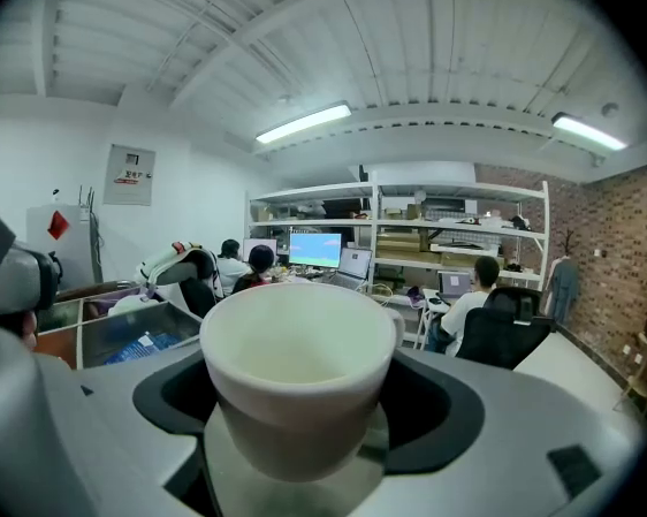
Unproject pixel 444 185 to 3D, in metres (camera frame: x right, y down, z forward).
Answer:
(1.269, -0.744, 1.577)

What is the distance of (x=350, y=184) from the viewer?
1917 mm

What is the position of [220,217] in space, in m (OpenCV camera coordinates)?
(-1.454, -0.604, 2.188)

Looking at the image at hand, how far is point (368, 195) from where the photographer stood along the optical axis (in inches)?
90.34

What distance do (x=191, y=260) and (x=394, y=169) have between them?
5.068 meters

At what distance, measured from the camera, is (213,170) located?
77.87 inches

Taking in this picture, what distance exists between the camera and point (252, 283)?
1055 millimetres

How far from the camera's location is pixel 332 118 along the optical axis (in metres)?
1.474

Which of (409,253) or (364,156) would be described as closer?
(409,253)

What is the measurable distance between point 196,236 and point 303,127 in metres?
1.822

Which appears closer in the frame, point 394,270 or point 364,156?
point 394,270

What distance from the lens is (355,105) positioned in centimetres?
174.5

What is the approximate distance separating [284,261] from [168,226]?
5.032 ft

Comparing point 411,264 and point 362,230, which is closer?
point 411,264

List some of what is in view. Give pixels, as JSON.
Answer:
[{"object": "white cup", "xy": [297, 343]}]

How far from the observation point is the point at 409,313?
88.58 inches

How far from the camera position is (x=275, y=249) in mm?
2133

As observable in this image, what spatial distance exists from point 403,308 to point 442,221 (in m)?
1.339
